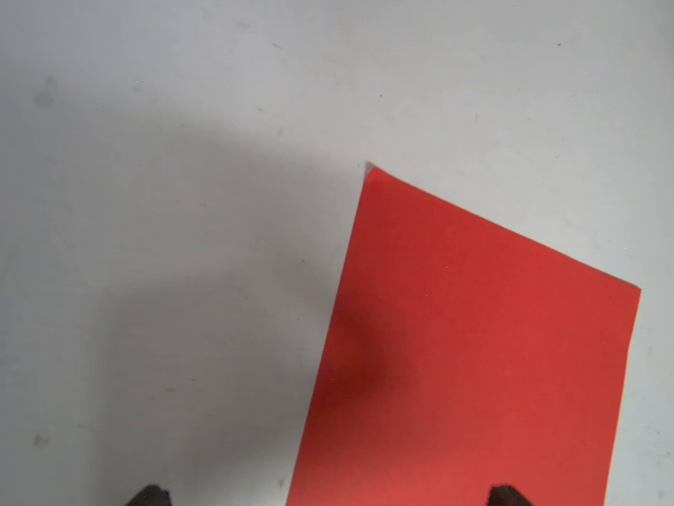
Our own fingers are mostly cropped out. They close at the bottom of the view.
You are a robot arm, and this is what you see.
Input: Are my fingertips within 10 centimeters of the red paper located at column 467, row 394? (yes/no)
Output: Yes
